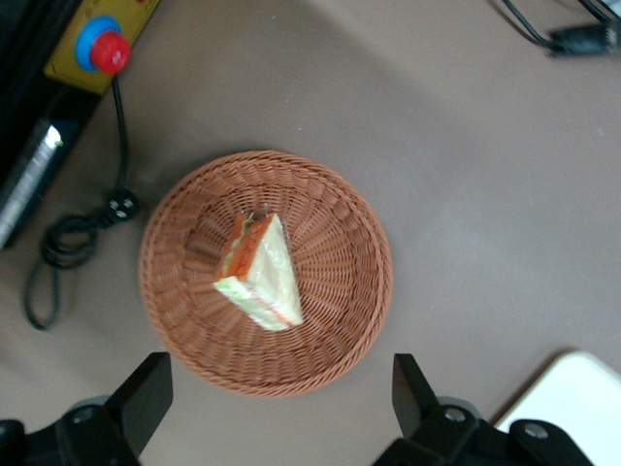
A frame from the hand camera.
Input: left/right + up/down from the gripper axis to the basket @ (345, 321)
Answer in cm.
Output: right 5.5; down 10.5
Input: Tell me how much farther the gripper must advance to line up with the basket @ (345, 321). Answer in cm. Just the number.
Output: 30.2
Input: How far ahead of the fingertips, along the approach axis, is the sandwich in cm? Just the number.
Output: 21.1
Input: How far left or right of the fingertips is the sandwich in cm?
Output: left 3.8
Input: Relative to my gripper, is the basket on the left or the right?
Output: right
